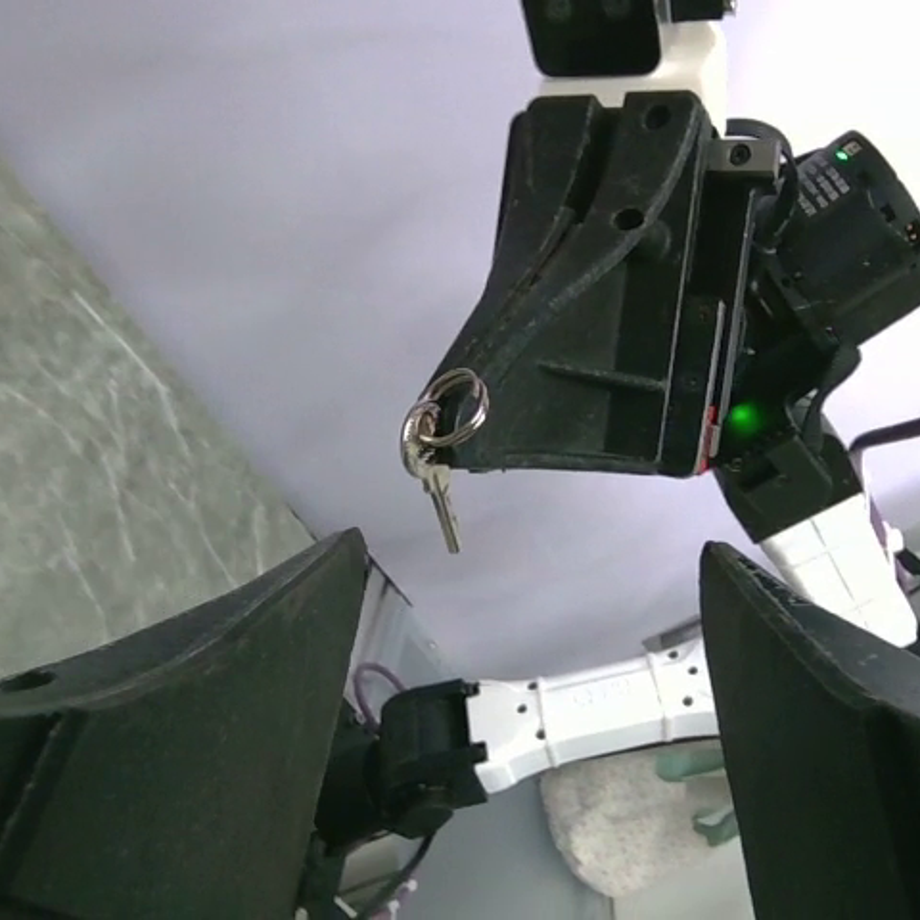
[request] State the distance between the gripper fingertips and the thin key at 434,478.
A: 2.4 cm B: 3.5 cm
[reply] A
